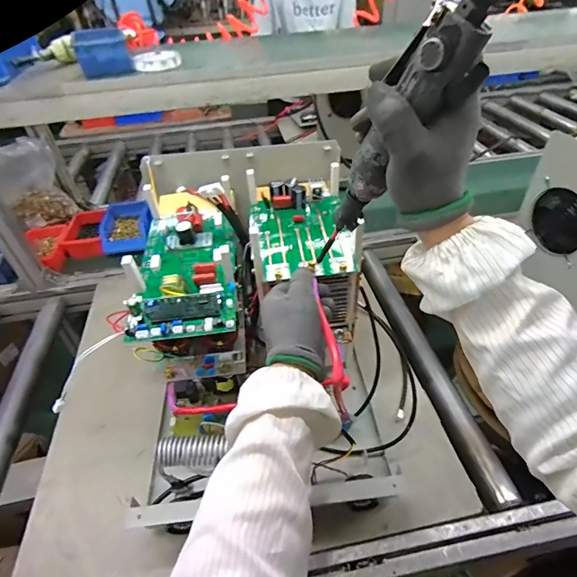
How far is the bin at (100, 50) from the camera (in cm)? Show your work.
Edges: (77, 61), (129, 49)
Real span ~ 9.8 cm
Apparent span = sqrt((129 - 77)**2 + (61 - 49)**2) = 53 px
Focal length ~ 380 px
Depth = focal length * real span / apparent span = 380 * 9.8 / 53 = 70.3 cm
